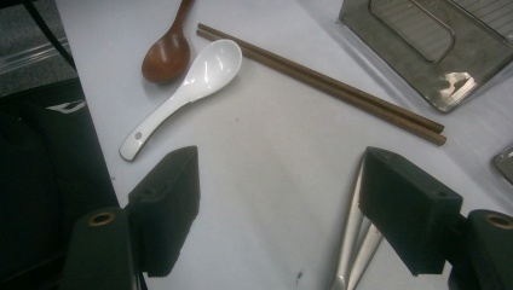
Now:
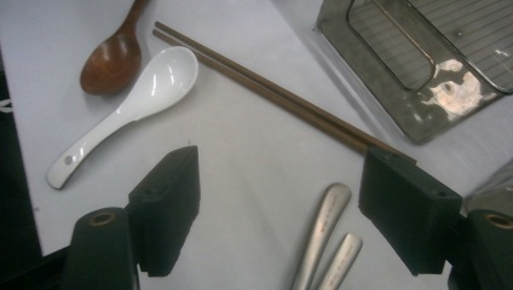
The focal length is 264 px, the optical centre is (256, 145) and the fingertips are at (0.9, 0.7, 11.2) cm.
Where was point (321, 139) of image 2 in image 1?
[353, 112]
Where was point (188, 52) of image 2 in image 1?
[232, 43]
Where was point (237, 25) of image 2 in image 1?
[269, 22]
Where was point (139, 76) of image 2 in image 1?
[190, 67]
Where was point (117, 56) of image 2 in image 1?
[170, 51]
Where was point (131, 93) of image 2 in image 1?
[184, 81]
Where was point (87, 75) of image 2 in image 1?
[147, 67]
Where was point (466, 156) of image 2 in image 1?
[490, 122]
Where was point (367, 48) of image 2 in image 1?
[390, 32]
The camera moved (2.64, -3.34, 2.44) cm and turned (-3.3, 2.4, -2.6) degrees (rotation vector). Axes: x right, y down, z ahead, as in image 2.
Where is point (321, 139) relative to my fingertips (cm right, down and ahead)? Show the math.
Same point in image 1: (353, 112)
Lens distortion: small
Without the rotation = (353, 112) rotated by (3.3, -2.4, 2.6) degrees = (343, 101)
Shift in y = 101 - 139 = -38 px
Pixels from centre = 101 - 145 = -44 px
Depth = (focal length * move down - pixels from centre * move ahead) / shift = (264 * (-3.34) - (-44) * 2.44) / (-38) = (-881.76 - (-107.36)) / (-38) = -774.4 / (-38) = 20.4 cm
Right of the camera = (x - centre x) * depth / focal length = (321 - 256) * 20.4 / 264 = 5.0 cm
Down from the camera = (y - centre y) * depth / focal length = (139 - 145) * 20.4 / 264 = -0.5 cm
Offset = (right, down, depth) - fingertips = (5.0, -0.5, 20.4) - (0.9, 0.7, 11.2) = (4.1, -1.2, 9.2) cm
Between the fingers? no
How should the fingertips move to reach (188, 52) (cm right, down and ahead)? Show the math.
Same point in image 1: (232, 43)
Lens distortion: small
Without the rotation = (232, 43) rotated by (3.3, -2.4, 2.6) degrees = (225, 23)
Shift in x = 225 - 188 = 37 px
Pixels from centre = 225 - 256 = -31 px
Depth = (focal length * move right - pixels from centre * move ahead) / shift = (264 * 2.64 - (-31) * 2.44) / 37 = (696.96 - (-75.64)) / 37 = 772.6 / 37 = 20.9 cm
Right of the camera = (x - centre x) * depth / focal length = (188 - 256) * 20.9 / 264 = -5.4 cm
Down from the camera = (y - centre y) * depth / focal length = (52 - 145) * 20.9 / 264 = -7.4 cm
Offset = (right, down, depth) - fingertips = (-5.4, -7.4, 20.9) - (0.9, 0.7, 11.2) = (-6.3, -8.1, 9.7) cm
Between the fingers? no
